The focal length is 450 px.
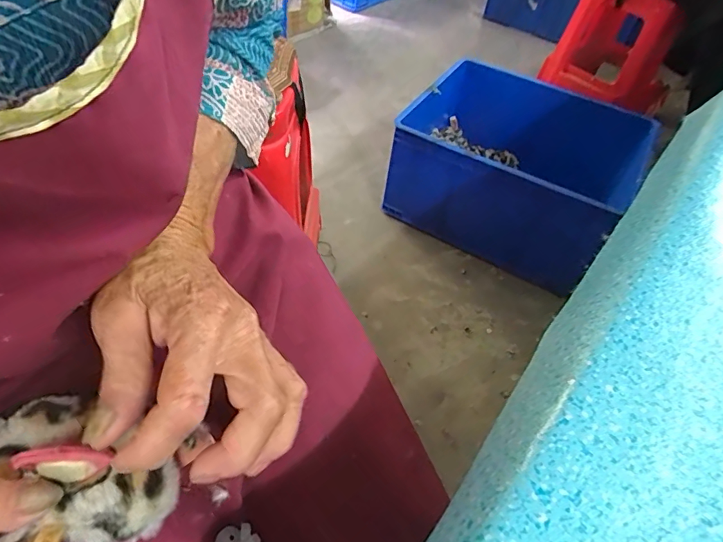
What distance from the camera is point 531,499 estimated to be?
145 mm

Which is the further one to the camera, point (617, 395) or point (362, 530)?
point (362, 530)

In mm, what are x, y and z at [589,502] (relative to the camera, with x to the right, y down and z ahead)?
(70, 72, 145)

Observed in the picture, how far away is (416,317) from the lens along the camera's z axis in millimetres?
1138

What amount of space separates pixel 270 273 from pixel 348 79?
1.58 meters

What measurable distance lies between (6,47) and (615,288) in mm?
259

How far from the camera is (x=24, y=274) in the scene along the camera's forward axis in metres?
0.18

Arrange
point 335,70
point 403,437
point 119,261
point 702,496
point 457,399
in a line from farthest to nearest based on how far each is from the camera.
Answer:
point 335,70
point 457,399
point 403,437
point 119,261
point 702,496

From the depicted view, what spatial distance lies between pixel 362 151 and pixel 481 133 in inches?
14.44

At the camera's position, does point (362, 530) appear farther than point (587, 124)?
No

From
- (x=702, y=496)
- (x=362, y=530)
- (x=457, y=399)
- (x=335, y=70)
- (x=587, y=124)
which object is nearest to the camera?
(x=702, y=496)

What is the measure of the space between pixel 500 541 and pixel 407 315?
1.01m

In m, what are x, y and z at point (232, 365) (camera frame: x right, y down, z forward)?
(-0.059, 0.043, 0.206)

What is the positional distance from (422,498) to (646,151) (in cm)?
113.0

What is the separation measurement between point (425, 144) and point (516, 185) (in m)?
0.23

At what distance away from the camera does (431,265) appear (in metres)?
1.24

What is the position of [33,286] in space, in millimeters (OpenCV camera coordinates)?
(-137, 7, 182)

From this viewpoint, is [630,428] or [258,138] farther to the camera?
[258,138]

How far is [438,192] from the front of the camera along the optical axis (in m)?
1.21

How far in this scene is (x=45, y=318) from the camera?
19.7 cm

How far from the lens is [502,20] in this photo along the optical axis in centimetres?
208.8

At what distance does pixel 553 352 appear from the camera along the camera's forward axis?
20.6cm

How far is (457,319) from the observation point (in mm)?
1134
